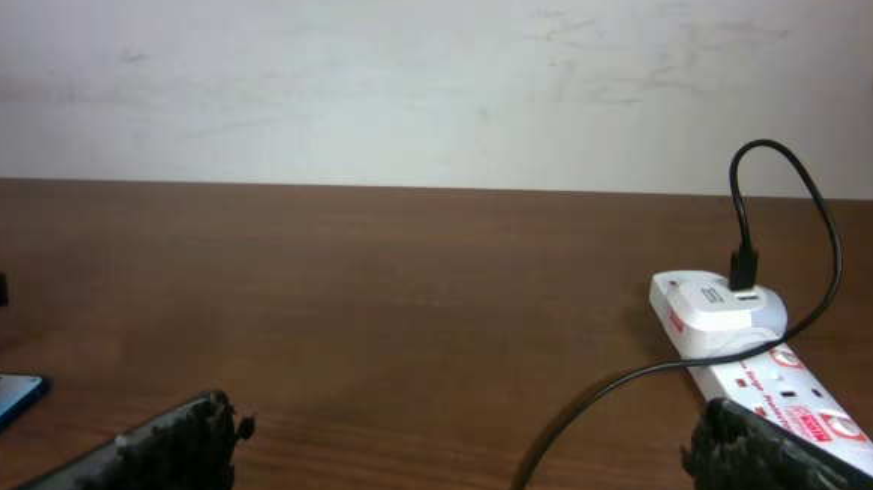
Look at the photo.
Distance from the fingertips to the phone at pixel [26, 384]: 16.0 in.
